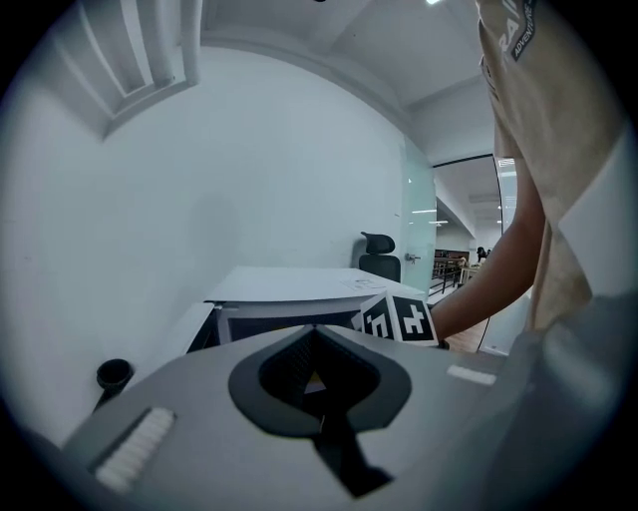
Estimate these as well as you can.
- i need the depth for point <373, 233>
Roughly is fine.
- Roughly 122 cm.
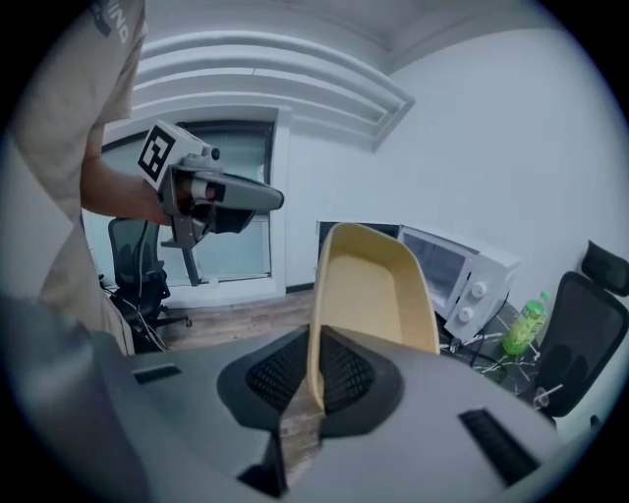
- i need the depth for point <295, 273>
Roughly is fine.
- Roughly 153 cm.
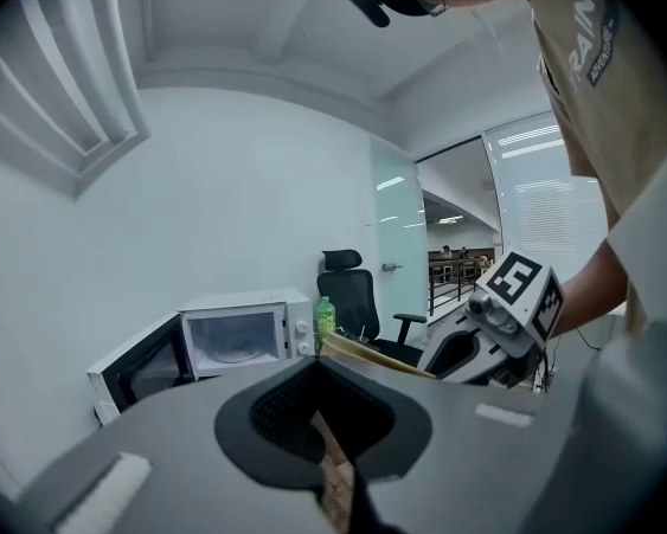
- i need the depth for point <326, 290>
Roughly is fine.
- Roughly 118 cm.
